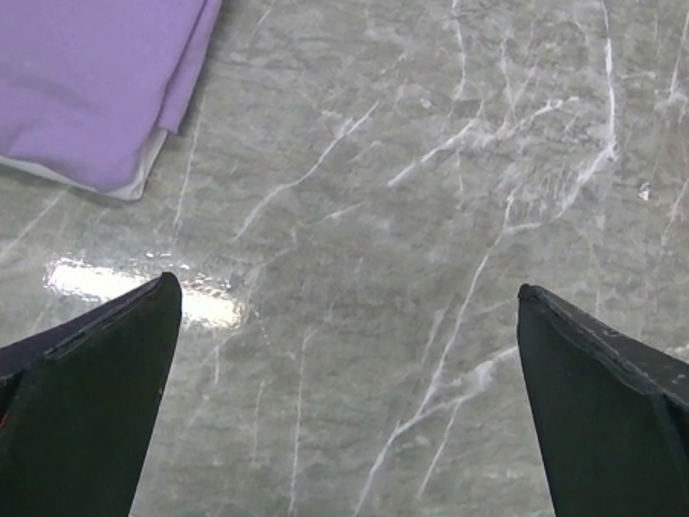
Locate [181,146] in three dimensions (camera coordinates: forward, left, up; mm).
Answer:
(353, 96, 66)

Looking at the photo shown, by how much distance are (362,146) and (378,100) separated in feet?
0.116

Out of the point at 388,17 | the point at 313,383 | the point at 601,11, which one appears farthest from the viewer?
the point at 601,11

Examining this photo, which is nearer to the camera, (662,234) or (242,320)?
(242,320)

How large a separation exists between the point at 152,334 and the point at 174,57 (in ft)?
0.747

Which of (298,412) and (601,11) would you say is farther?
(601,11)

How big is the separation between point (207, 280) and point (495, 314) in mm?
179

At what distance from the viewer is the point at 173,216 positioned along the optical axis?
0.344 m

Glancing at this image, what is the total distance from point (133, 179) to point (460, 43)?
0.796ft

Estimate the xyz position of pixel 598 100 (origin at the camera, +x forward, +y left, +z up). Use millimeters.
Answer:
(433, -190, 118)

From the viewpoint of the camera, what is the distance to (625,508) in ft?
0.285

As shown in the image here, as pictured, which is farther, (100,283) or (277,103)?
(277,103)

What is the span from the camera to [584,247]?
404 millimetres

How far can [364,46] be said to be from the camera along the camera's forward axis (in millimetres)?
396

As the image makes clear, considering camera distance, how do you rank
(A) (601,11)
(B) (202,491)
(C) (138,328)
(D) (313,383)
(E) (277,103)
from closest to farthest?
(C) (138,328) → (B) (202,491) → (D) (313,383) → (E) (277,103) → (A) (601,11)

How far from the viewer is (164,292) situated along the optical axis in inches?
5.59

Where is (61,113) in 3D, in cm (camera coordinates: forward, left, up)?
(30.2, 14.2, 7.3)

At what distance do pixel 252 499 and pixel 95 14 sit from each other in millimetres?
267

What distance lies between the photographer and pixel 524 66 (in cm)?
42.4

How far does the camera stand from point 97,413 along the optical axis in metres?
0.109

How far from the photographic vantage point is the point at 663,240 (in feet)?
1.380

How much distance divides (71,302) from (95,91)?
0.111 m

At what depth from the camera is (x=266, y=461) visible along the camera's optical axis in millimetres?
330
